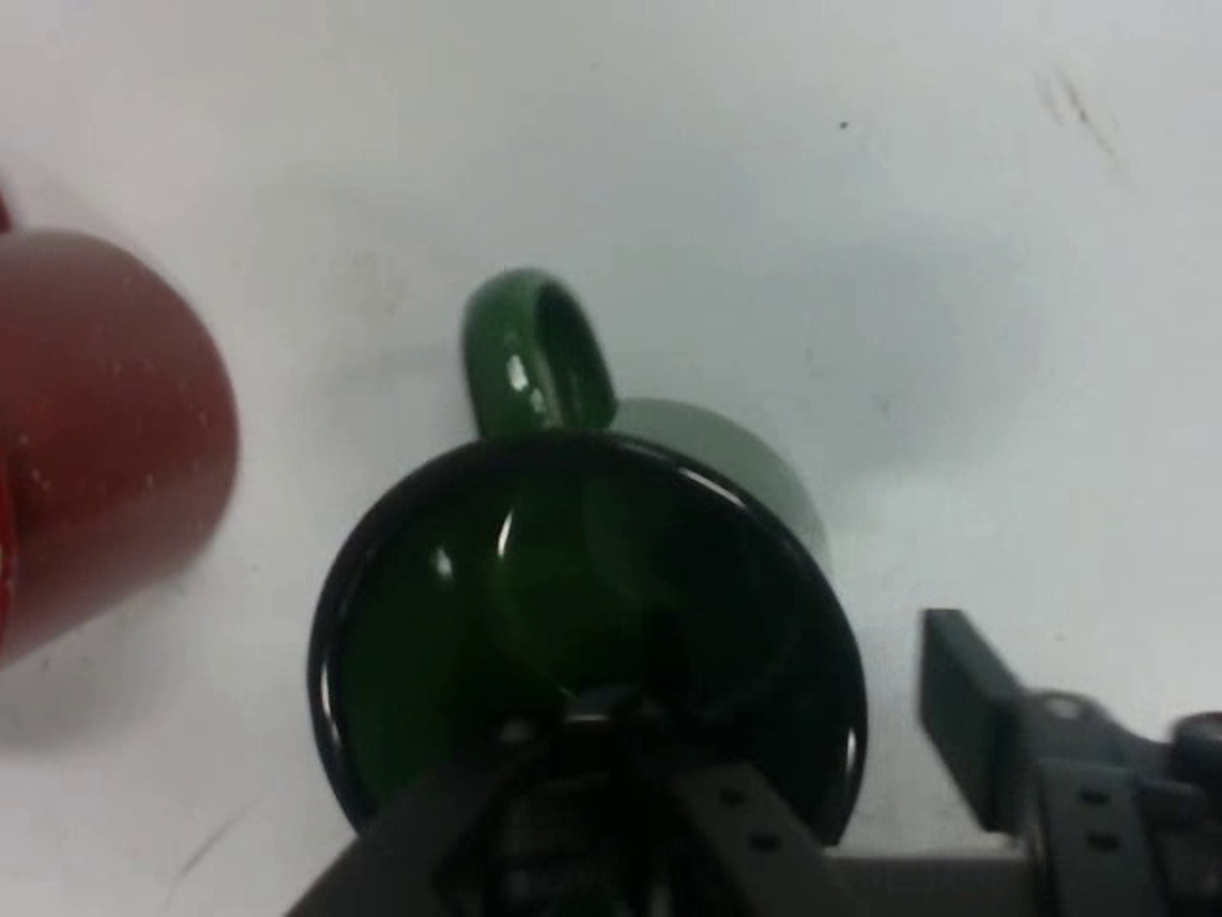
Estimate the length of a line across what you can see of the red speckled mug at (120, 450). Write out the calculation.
True span ≈ 8.2 cm
Endpoints: (120, 251), (120, 600)
Span in pixels = 600 − 251 = 349 px
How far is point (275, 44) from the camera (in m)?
0.26
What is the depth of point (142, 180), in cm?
27.4
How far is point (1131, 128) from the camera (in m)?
0.23
